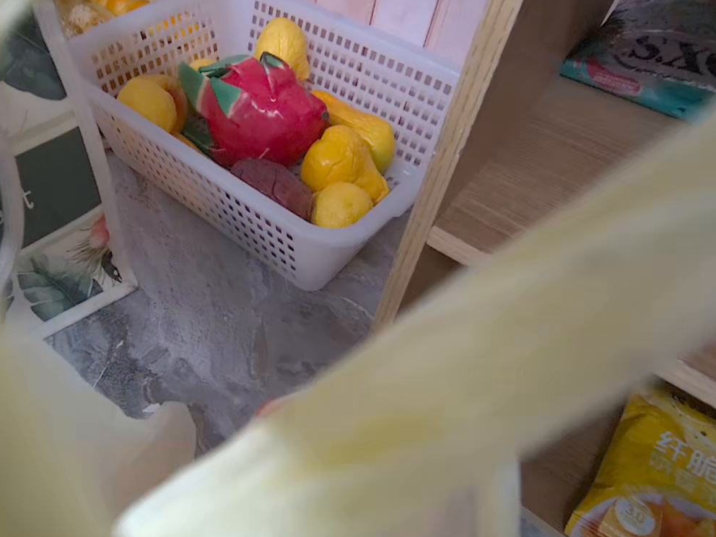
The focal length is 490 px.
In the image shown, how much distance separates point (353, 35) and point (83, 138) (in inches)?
12.53

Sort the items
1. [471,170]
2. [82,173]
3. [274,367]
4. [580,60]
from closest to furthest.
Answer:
[471,170], [82,173], [580,60], [274,367]

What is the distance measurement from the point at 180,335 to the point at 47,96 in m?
0.187

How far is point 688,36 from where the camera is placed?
339mm

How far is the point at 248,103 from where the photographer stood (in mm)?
432

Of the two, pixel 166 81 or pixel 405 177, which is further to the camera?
pixel 405 177

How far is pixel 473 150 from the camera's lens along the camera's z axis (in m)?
0.233

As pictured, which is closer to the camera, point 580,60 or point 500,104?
point 500,104

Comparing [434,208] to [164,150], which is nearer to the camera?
[434,208]

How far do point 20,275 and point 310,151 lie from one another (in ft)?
0.874

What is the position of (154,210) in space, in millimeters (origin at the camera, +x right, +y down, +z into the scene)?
(-203, -55, 455)

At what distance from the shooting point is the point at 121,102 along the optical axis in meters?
0.380

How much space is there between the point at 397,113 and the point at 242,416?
13.18 inches

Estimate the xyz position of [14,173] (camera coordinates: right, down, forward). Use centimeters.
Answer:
(-19.8, -5.3, 24.9)

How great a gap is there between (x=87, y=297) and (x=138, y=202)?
0.123 meters

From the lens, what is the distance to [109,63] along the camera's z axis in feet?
1.512

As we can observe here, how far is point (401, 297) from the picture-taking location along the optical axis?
0.276 m

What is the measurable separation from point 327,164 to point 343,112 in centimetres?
9.7

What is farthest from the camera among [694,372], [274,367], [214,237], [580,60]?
[214,237]

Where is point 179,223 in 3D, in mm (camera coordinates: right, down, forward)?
(-175, -42, 450)

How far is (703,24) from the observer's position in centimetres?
35.3

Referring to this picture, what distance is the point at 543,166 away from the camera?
0.288 metres

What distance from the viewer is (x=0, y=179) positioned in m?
0.245
